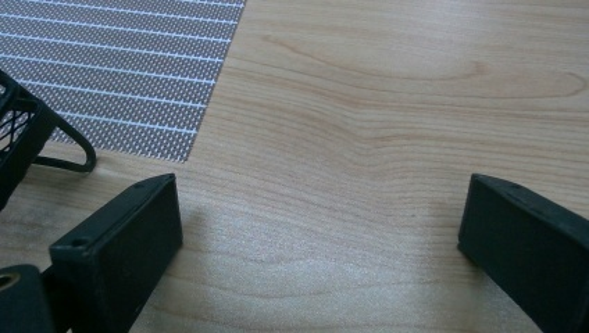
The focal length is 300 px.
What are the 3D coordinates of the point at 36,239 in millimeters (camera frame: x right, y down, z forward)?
(-83, 24, 97)

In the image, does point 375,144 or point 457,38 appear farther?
point 457,38

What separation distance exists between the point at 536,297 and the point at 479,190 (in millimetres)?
26

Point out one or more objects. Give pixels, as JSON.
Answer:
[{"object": "basket", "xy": [17, 131]}]

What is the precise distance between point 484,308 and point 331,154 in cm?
6.7

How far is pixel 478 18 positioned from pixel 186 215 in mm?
160

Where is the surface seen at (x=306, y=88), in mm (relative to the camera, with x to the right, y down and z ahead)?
(5, -33, 126)

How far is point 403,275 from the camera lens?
92 mm

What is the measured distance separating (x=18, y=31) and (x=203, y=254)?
143mm

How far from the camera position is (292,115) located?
0.392 feet

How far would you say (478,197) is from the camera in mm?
78

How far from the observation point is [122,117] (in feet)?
0.39

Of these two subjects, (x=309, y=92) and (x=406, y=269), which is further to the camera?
(x=309, y=92)

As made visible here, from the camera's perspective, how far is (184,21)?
0.14 meters

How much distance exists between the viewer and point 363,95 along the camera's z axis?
0.12 m

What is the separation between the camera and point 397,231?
99mm

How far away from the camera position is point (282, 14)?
0.15 m

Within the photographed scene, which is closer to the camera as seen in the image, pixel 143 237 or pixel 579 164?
pixel 143 237
